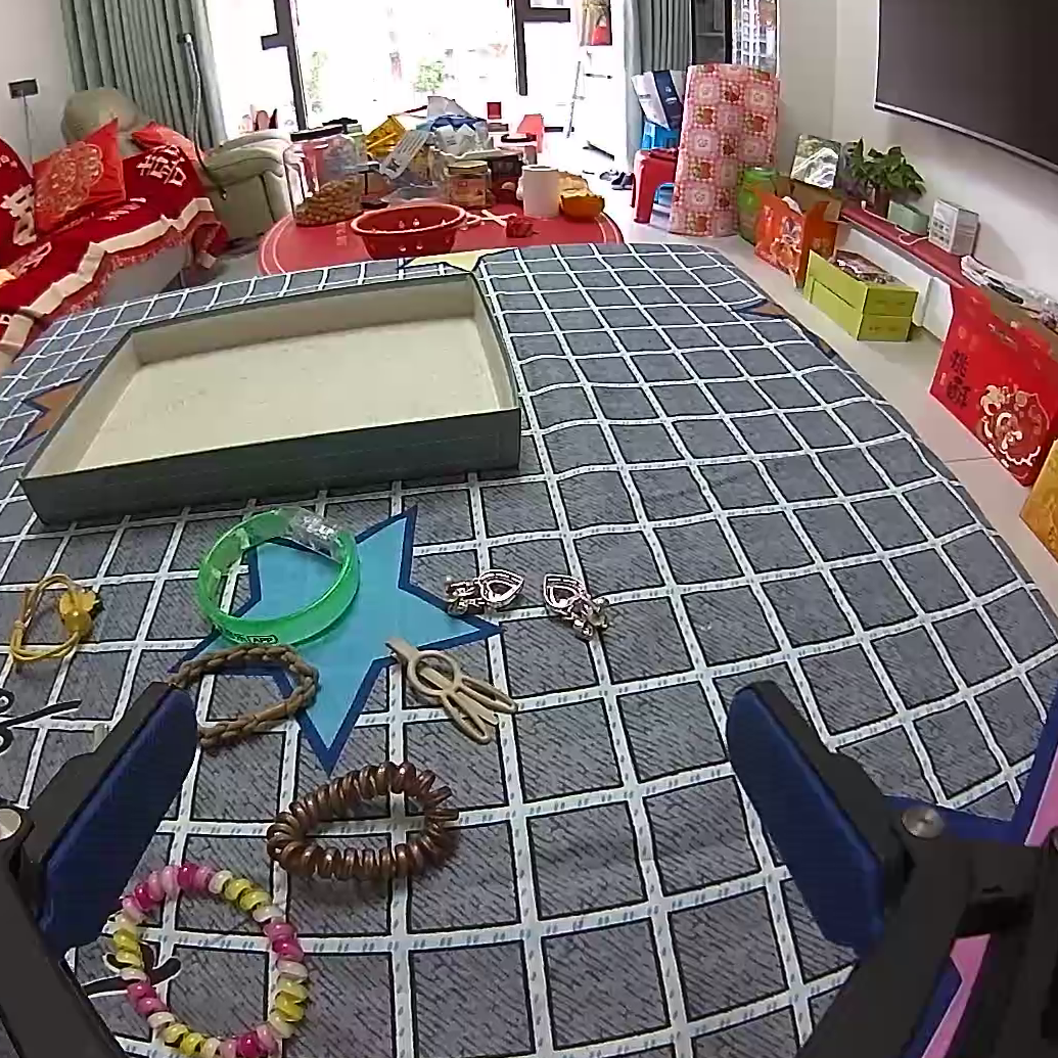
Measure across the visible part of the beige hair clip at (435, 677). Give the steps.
Actual span: about 5.2 cm
Opposite edges: (389, 643), (499, 724)
Apparent span = sqrt((499 - 389)^2 + (724 - 643)^2) = 137 px
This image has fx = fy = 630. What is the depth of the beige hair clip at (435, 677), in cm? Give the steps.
Distance from the camera = focal length * actual span / apparent span = 630 * 5.2 / 137 = 23.9 cm
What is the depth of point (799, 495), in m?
0.298
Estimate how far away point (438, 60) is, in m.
3.851
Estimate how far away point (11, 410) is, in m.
0.458
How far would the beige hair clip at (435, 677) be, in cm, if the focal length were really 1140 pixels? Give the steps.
Distance from the camera = focal length * actual span / apparent span = 1140 * 5.2 / 137 = 43.3 cm
